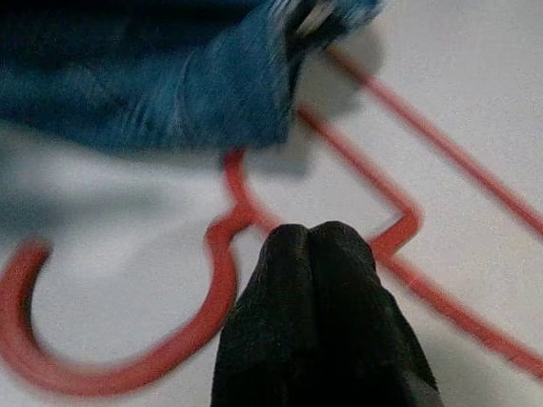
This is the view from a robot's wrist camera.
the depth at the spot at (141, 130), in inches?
5.5 in
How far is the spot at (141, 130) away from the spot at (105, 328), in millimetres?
71 mm
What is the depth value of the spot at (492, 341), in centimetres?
12.2 cm
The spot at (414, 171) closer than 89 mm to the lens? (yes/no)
no
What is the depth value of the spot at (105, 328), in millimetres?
103 mm
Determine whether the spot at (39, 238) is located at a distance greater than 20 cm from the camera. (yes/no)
no
